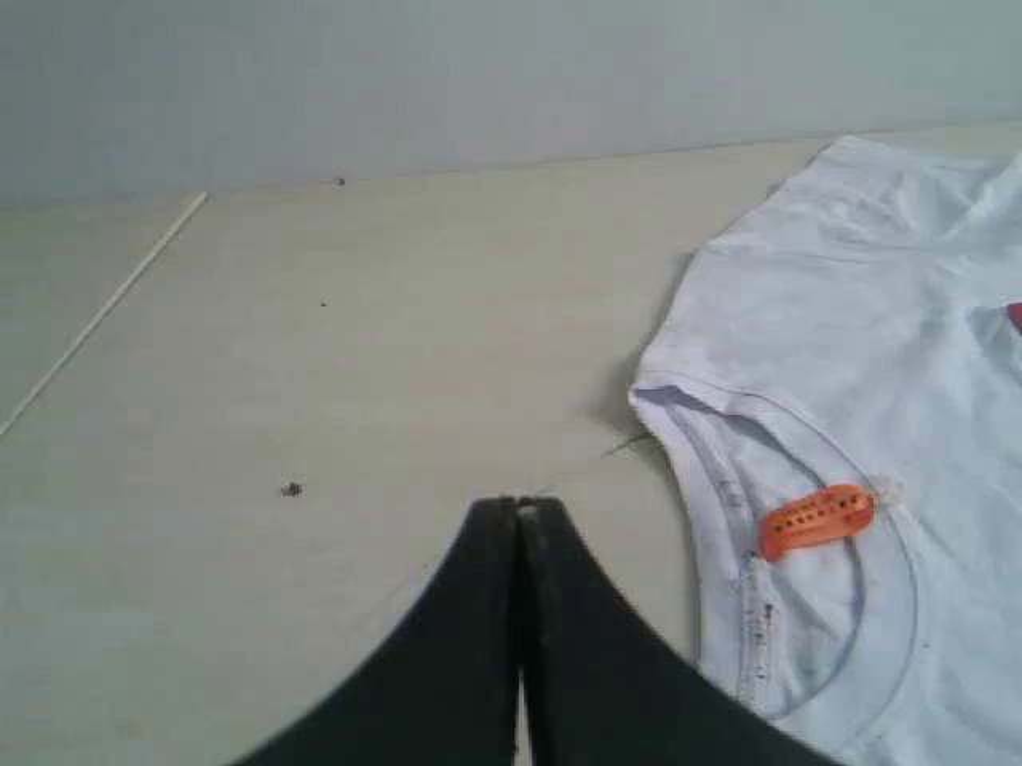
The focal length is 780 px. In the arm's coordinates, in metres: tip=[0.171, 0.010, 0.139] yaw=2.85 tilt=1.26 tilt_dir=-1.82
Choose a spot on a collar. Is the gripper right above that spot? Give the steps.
Collar: pixel (687, 415)
Where the gripper would land: below the picture
Gap right in the picture ≈ 0.067 m
Gap up in the picture ≈ 0.213 m
Picture right, in the arm's axes = (cos(yaw), sin(yaw)) = (cos(2.85), sin(2.85)) = (-0.958, 0.287)
Picture up, in the arm's axes = (-sin(yaw), cos(yaw)) = (-0.287, -0.958)
Move = gap right × picture right + gap up × picture up = 0.067 × (-0.958, 0.287) + 0.213 × (-0.287, -0.958) = (-0.125, -0.185) m
Target = tip + move = (0.171, 0.010) + (-0.125, -0.185) = (0.046, -0.175) m
Length of the move = √((-0.125)² + (-0.185)²) = 0.223 m
Lined up (within 0.02 m)? 0.223 ≥ 0.02, so no
